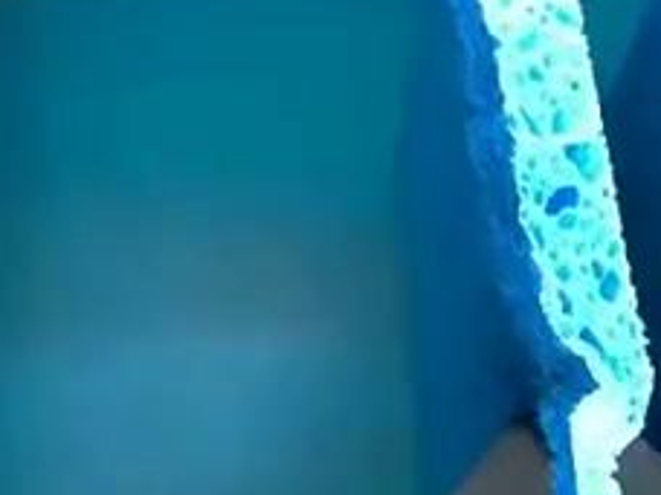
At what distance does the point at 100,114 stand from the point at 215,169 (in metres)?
0.024

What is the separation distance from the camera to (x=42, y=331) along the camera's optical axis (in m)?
0.166

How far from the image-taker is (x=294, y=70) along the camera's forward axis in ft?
0.617

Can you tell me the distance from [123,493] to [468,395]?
6.6cm

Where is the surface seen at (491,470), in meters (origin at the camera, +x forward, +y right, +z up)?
(0.087, 0.015, -0.021)

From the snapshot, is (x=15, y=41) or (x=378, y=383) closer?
(x=378, y=383)

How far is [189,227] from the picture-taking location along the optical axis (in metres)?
0.174

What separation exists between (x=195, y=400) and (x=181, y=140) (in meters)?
0.050

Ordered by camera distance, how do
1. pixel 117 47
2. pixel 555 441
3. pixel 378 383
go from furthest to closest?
pixel 117 47 → pixel 378 383 → pixel 555 441

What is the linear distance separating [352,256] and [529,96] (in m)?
0.074

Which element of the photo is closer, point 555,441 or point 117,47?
point 555,441

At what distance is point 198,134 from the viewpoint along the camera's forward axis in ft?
0.597

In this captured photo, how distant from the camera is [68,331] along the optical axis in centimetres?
16.6

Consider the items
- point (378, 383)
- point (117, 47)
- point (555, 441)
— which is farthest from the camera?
point (117, 47)

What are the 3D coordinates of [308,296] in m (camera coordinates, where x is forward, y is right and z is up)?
(0.168, -0.003, -0.009)

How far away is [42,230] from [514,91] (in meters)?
0.101

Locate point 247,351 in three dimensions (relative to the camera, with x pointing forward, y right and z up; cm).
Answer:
(16.4, -1.3, -1.8)

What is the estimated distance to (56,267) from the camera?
171 millimetres

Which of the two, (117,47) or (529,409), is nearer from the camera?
(529,409)

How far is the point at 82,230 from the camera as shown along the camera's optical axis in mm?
174

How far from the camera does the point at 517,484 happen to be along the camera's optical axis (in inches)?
3.26

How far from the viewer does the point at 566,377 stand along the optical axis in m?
0.090

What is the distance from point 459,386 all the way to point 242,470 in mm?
50
